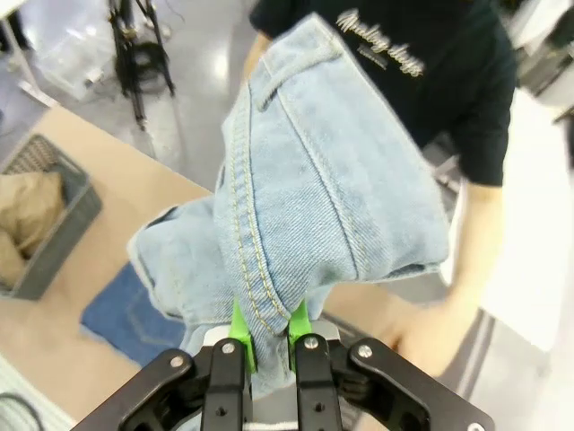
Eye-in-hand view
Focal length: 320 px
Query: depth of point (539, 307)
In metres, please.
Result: 0.808 metres.
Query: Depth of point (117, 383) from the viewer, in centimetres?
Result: 53.9 centimetres.
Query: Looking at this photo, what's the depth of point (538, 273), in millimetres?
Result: 850 millimetres.
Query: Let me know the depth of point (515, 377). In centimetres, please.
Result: 125.1 centimetres.
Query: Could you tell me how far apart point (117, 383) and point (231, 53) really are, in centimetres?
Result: 208.5 centimetres.
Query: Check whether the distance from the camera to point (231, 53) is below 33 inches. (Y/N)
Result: N.
